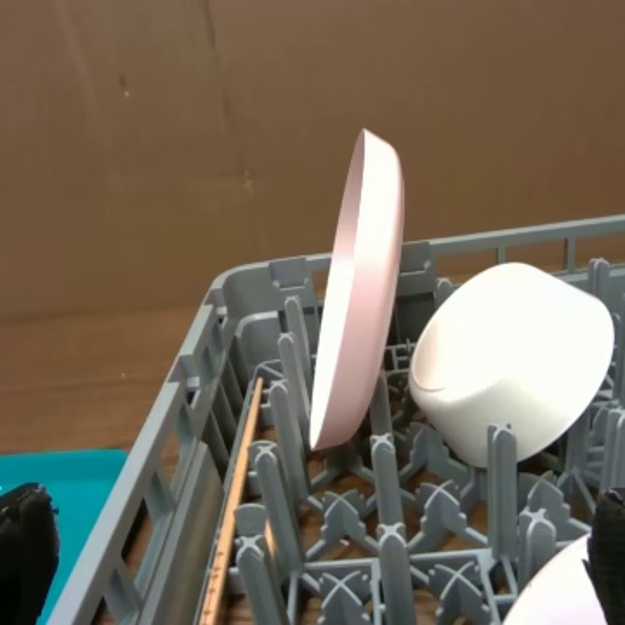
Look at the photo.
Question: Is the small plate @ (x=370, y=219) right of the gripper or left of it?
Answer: right

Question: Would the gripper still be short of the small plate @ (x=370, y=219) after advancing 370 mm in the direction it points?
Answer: no

